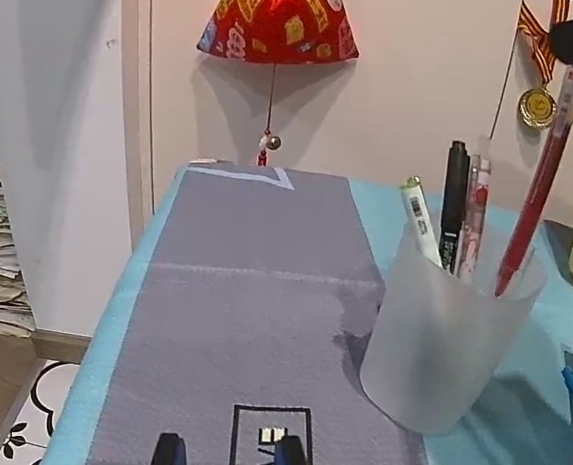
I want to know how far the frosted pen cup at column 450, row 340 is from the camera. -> About 187mm.
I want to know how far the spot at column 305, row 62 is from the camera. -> About 578mm.
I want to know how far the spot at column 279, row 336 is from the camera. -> About 266mm.
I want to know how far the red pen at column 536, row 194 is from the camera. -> About 180mm.
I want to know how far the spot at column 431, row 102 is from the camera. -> About 645mm.
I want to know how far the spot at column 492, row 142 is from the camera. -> About 666mm.
